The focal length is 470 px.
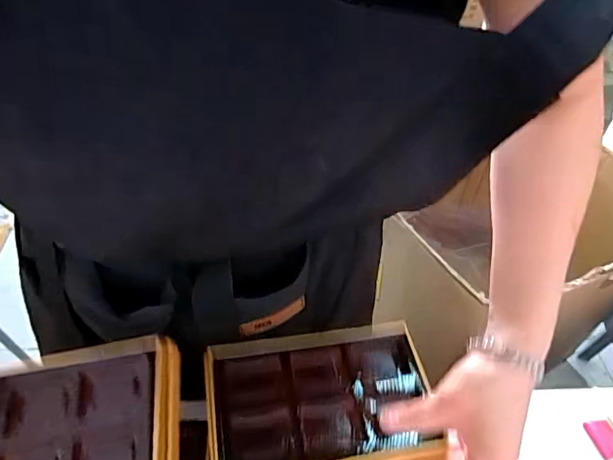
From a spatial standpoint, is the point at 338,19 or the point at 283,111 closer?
the point at 338,19

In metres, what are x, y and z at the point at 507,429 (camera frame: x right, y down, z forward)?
(0.137, 0.135, 0.310)

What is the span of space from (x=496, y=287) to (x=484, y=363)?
58mm

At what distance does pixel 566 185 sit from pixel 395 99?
20.9 centimetres

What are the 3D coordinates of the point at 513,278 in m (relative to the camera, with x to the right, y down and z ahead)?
(0.152, 0.035, 0.335)

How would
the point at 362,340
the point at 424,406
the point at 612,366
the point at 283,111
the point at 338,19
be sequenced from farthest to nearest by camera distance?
1. the point at 612,366
2. the point at 362,340
3. the point at 424,406
4. the point at 283,111
5. the point at 338,19

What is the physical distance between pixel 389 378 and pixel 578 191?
0.653 ft

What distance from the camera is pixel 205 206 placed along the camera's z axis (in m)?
0.229

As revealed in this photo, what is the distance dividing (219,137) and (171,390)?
0.678 ft

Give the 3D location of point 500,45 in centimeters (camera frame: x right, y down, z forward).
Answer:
(7.0, -6.6, 16.6)

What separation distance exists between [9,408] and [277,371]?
182 mm

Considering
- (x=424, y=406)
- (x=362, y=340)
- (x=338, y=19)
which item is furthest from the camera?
(x=362, y=340)

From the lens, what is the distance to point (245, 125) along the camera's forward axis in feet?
0.629

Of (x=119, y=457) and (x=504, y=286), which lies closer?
(x=119, y=457)

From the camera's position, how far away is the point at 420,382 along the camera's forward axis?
1.193 ft

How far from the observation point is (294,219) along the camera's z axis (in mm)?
250

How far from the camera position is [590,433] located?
0.483 m

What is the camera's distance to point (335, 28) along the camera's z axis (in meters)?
0.155

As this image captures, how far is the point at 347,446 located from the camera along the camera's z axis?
332mm

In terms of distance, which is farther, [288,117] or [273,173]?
[273,173]

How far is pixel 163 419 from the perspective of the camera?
31.1cm

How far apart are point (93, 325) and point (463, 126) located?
33.2 cm

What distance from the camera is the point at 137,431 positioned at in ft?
1.003
